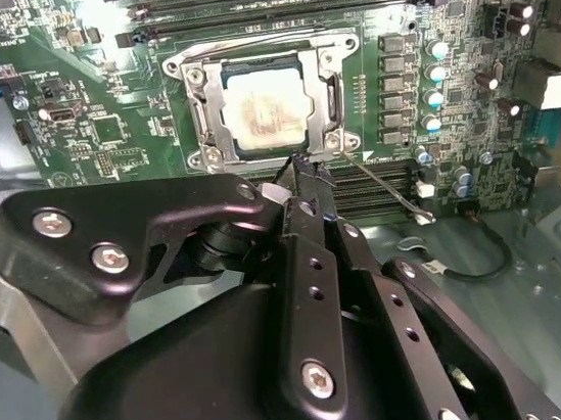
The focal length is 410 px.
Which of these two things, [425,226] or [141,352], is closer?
[141,352]

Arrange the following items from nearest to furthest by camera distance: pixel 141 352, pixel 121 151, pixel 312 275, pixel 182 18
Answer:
pixel 141 352 < pixel 312 275 < pixel 182 18 < pixel 121 151

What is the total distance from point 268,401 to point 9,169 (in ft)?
0.873

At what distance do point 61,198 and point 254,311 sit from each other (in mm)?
42

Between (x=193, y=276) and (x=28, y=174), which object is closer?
(x=193, y=276)

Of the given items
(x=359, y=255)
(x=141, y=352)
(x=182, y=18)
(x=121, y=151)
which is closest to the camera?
(x=141, y=352)

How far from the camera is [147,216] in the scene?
0.083 meters

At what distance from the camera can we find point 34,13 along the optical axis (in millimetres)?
195

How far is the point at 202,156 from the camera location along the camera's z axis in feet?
0.777

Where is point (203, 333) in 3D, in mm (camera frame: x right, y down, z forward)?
(-13, 21, 69)

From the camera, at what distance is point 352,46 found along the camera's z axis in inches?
8.23

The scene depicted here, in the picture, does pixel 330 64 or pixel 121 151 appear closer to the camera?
pixel 330 64

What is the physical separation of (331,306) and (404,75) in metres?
0.173

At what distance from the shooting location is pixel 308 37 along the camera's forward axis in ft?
0.672

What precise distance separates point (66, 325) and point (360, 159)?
20.5 centimetres

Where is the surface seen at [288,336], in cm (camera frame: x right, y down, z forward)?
(0.1, 2.1, 6.8)

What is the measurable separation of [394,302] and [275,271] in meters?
0.029

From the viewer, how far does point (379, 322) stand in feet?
0.284

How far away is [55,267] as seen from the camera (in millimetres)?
63

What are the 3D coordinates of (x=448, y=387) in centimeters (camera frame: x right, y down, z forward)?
(3.0, 3.2, 7.4)

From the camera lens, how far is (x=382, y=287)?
0.317 ft

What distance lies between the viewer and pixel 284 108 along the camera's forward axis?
0.717ft
